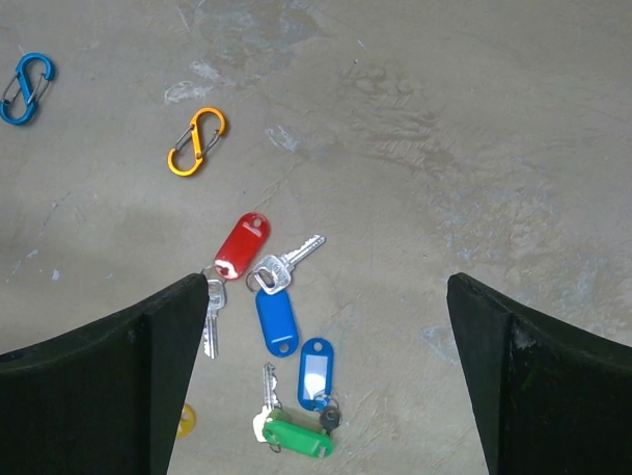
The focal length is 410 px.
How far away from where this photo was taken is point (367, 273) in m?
0.274

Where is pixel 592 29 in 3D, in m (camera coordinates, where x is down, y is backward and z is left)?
(-0.142, -0.270, -0.189)

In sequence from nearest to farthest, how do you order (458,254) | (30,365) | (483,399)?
(30,365) → (483,399) → (458,254)

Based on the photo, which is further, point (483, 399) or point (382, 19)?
point (382, 19)

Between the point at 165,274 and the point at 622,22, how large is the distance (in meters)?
0.357

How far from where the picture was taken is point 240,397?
0.277m

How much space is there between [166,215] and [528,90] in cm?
26.2

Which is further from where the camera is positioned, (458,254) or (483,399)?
(458,254)

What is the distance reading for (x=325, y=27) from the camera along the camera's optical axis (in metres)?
0.278

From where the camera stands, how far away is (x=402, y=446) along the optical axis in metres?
0.271

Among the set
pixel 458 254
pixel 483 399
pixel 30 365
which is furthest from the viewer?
pixel 458 254

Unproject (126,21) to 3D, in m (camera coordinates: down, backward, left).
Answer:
(-0.150, -0.284, 0.132)

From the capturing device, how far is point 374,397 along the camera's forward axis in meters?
0.273

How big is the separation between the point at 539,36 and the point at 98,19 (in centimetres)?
30.5

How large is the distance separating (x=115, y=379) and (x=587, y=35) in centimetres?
33.8

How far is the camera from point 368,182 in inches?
10.84

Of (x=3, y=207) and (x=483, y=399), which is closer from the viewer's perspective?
(x=483, y=399)

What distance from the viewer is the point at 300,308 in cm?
27.6

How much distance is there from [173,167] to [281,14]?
0.129m

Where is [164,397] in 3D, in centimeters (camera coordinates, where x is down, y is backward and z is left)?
(4.4, -11.2, 4.2)

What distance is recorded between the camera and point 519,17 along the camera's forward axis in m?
0.273

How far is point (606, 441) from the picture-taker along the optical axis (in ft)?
0.209

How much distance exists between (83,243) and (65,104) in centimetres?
9.7
